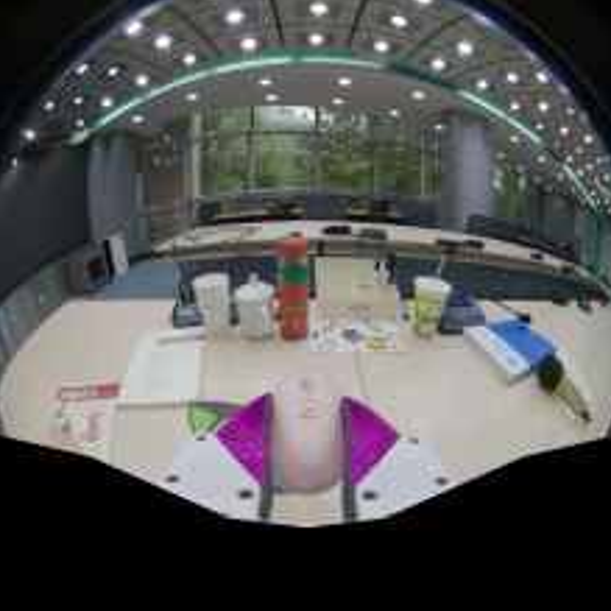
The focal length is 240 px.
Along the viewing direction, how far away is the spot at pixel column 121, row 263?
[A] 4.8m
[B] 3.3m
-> [B]
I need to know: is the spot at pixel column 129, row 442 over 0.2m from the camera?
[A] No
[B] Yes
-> [B]
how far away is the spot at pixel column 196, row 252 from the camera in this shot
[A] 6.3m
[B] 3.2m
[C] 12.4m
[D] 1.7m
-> [D]
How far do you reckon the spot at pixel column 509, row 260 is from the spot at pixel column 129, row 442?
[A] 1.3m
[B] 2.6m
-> [B]
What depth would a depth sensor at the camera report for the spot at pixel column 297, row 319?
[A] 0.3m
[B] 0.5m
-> [B]
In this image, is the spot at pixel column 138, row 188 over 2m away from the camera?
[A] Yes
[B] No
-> [A]
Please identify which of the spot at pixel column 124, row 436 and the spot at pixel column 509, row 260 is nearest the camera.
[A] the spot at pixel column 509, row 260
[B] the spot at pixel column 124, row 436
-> [B]
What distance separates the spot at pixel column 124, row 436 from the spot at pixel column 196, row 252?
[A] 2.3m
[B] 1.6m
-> [B]
